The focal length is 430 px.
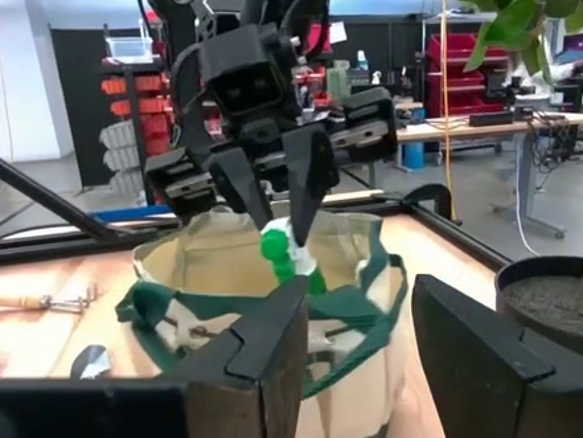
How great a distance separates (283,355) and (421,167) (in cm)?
445.7

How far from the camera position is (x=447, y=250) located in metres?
0.590

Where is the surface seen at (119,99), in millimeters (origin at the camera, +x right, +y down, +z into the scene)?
(-1108, -772, 2843)

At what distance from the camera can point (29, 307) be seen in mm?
519

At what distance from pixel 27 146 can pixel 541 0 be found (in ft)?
17.899

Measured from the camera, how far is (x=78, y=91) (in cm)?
380.7

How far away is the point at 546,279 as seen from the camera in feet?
1.051

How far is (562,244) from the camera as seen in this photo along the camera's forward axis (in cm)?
242.1

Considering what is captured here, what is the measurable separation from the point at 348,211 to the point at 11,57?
511.9 centimetres

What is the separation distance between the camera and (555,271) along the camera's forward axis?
325 mm

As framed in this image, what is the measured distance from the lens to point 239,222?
0.324m

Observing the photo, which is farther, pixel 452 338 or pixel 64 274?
pixel 64 274

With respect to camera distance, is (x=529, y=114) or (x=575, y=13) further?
(x=529, y=114)

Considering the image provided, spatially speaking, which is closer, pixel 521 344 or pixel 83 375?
pixel 521 344

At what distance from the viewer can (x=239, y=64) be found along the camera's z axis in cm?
27.8

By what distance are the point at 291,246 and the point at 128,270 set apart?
42.0 centimetres

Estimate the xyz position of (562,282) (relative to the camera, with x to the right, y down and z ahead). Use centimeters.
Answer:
(20.7, 4.9, 31.4)
